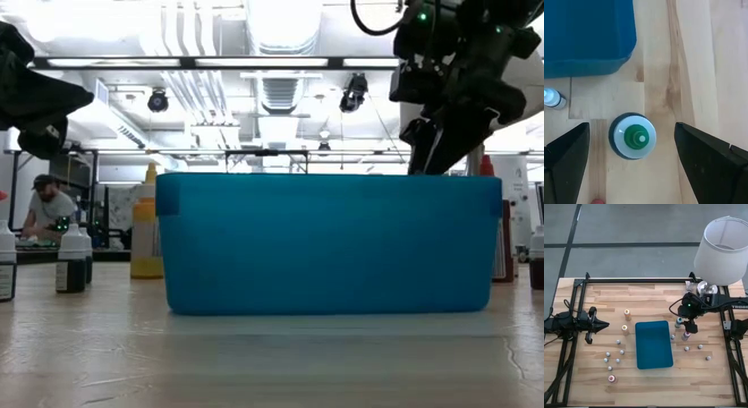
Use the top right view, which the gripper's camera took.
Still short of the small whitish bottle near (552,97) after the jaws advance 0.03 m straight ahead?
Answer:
Yes.
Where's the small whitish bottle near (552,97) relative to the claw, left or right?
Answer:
Left.
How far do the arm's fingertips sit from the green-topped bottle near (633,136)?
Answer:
About 4 mm.
